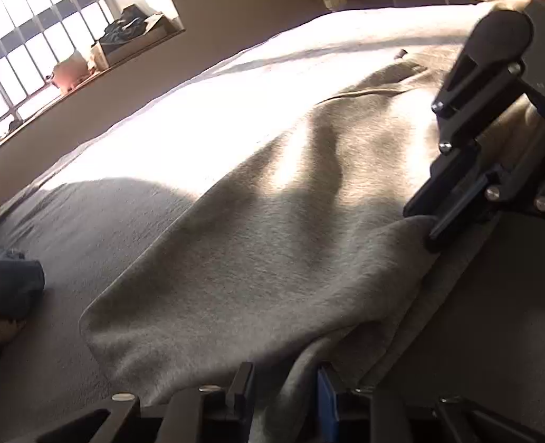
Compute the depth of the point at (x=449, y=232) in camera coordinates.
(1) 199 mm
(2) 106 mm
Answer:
(1) 199 mm
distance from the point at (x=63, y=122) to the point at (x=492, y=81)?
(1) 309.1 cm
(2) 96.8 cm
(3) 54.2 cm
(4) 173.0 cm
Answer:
(4) 173.0 cm
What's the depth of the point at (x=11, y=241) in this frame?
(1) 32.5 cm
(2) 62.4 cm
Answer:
(2) 62.4 cm
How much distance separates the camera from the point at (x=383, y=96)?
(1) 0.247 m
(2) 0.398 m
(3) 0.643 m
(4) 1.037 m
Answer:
(2) 0.398 m
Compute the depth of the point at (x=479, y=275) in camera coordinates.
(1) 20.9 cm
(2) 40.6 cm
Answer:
(1) 20.9 cm
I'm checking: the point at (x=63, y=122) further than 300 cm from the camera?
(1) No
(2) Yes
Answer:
(1) No
